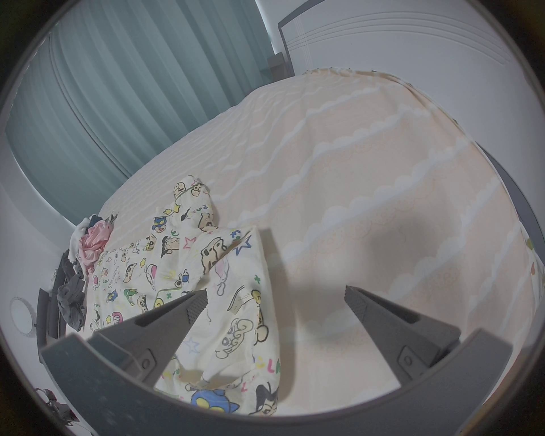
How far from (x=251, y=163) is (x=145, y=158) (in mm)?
1494

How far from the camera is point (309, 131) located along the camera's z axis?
177 millimetres

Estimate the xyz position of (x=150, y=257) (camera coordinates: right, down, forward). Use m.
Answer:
(-0.246, 0.079, 0.238)

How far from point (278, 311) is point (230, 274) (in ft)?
0.197

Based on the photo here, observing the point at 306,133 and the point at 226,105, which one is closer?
the point at 306,133

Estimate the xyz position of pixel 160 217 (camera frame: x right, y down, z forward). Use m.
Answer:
(-0.255, -0.002, 0.285)

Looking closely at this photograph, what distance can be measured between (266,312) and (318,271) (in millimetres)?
56

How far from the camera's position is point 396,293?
83 mm

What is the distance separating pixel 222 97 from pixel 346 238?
4.615 ft

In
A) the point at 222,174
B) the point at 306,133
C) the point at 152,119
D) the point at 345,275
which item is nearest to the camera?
the point at 345,275

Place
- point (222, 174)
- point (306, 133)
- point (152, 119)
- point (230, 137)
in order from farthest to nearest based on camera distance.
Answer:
1. point (152, 119)
2. point (230, 137)
3. point (222, 174)
4. point (306, 133)

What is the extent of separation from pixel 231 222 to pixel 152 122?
141.5 cm

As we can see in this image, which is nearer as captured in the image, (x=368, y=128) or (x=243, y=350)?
(x=243, y=350)

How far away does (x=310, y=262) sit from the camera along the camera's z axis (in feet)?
0.404

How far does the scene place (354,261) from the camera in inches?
4.13

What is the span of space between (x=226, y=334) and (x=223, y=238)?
10.3cm

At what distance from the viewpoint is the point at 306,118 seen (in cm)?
18.9

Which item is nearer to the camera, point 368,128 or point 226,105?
point 368,128

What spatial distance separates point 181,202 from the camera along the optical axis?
287mm

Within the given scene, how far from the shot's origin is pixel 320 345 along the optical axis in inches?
3.42

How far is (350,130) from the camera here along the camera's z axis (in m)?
0.151

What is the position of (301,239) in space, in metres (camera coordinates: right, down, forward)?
(0.029, 0.021, 0.140)

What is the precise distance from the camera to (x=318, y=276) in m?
0.113
